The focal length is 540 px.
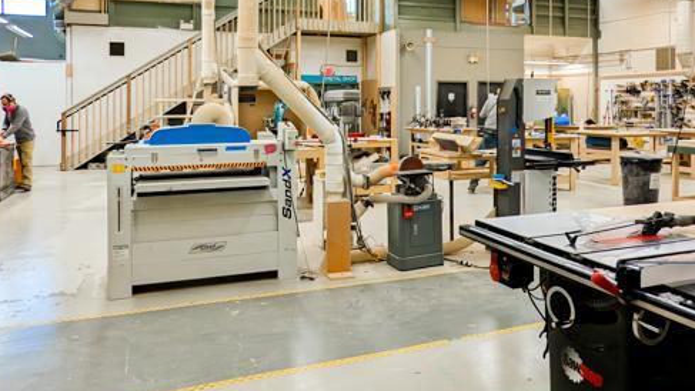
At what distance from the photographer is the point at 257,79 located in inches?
187

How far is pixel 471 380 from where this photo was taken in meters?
2.63

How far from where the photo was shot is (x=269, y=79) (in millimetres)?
4804

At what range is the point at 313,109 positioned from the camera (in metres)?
4.73

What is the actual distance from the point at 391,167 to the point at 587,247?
2.87 m

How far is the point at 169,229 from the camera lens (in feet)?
12.6

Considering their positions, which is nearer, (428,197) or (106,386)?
(106,386)

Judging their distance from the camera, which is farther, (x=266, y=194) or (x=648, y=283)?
(x=266, y=194)

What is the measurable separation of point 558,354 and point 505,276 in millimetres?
470

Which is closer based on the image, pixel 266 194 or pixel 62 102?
pixel 266 194

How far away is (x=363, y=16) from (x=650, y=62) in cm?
788

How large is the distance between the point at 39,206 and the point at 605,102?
1383 centimetres

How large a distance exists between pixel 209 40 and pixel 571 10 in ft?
35.6

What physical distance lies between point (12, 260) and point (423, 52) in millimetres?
9518

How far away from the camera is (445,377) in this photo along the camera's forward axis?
2.66 m

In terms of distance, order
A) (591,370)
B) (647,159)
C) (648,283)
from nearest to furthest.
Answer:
(648,283), (591,370), (647,159)

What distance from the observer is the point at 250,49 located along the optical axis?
472cm

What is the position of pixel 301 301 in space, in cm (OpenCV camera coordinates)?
(-31, 71, 373)

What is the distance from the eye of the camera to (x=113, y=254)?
146 inches

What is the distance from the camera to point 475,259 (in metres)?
4.68

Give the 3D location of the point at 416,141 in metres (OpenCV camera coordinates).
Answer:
(1.37, -1.08, 10.66)

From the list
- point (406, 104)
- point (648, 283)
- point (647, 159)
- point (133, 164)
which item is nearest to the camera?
point (648, 283)

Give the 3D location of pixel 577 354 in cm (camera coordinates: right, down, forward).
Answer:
(82, 56, 197)
